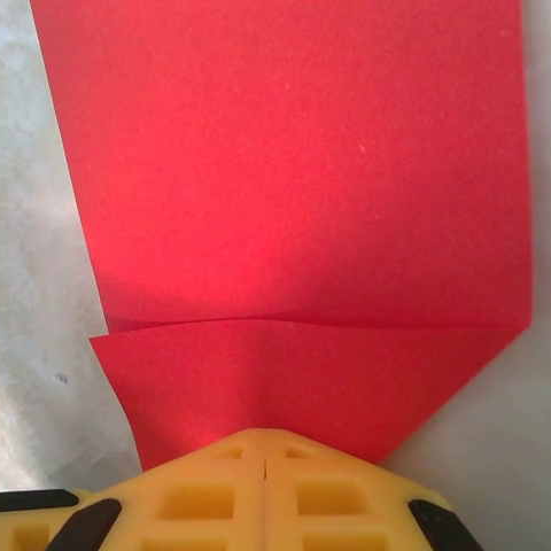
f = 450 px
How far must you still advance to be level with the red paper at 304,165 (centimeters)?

1.0 cm in the pointing direction.

